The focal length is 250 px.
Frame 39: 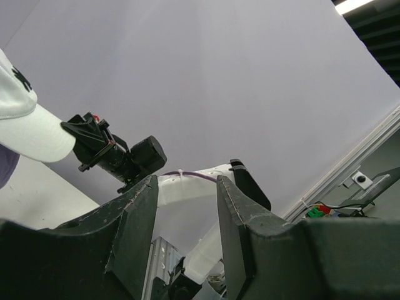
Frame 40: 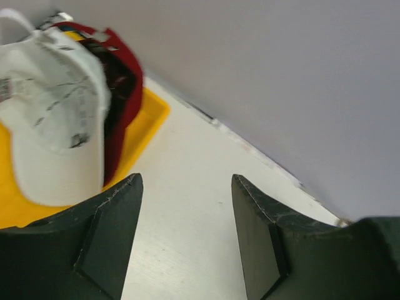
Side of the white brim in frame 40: left.
